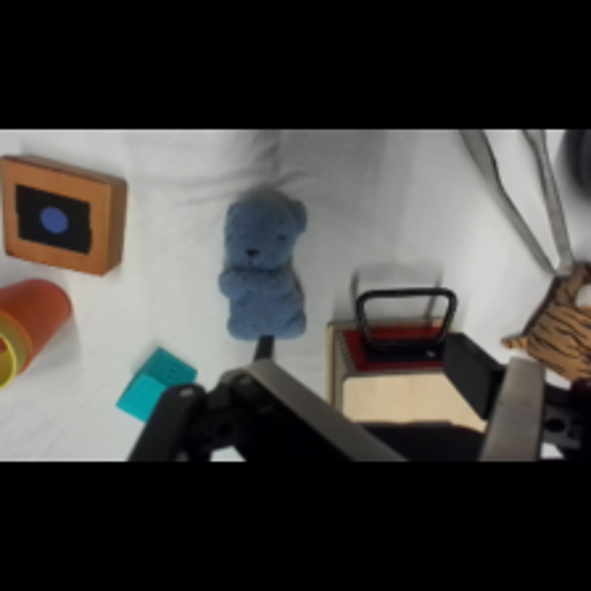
Q: Range to the blue stuffed bear at (x=262, y=265)?
A. 15 centimetres
B. 30 centimetres
A: B.
Q: How far from the camera would you say the orange block at (x=62, y=212) is?
A. 43 centimetres
B. 28 centimetres
C. 19 centimetres
A: B.
Q: Depth reading at pixel (x=288, y=233)?
A. 14 centimetres
B. 31 centimetres
A: B.
Q: What's the depth to the drawer at (x=402, y=373)?
A. 30 centimetres
B. 146 centimetres
C. 14 centimetres
D. 66 centimetres
A: A.
Q: depth of pixel (x=323, y=230)
A. 54 centimetres
B. 34 centimetres
C. 85 centimetres
A: B.
